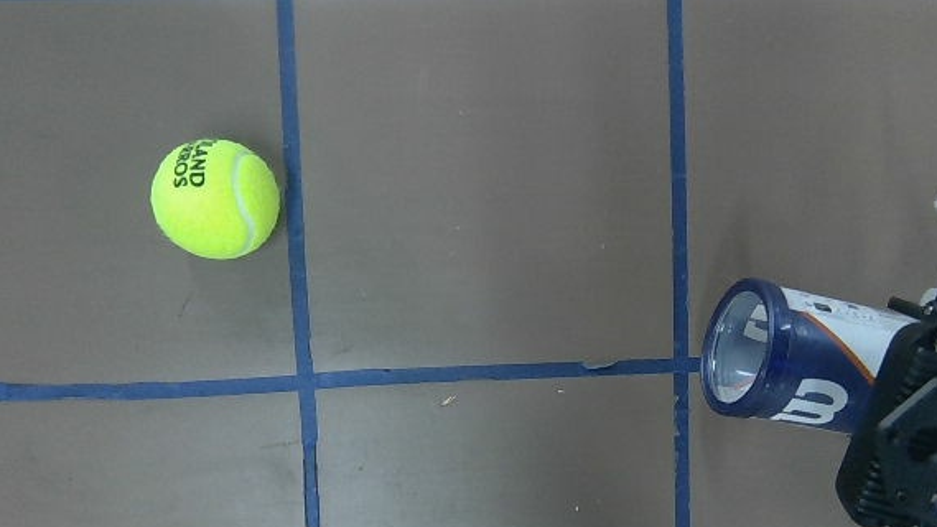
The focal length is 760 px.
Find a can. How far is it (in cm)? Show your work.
Pixel: (789, 354)
Opposite edges: (788, 421), (818, 294)
Size in the image = sqrt((818 - 788)**2 + (421 - 294)**2) = 130 px
Actual size ~ 6.8 cm
Depth = focal length * actual size / size in the image = 760 * 6.8 / 130 = 39.8 cm
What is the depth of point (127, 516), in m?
0.471
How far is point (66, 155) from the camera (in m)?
0.454
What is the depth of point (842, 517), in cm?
51.2
